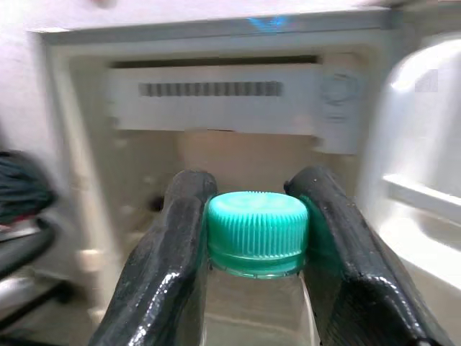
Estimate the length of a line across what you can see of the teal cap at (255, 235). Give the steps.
Physical size ≈ 2.5 cm
Endpoints: (254, 278), (258, 191)
Size in the image = √((258 - 254)² + (278 - 191)²) = 87 px
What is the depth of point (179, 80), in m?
0.429
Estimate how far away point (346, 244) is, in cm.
6.2
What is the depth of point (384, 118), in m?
0.243
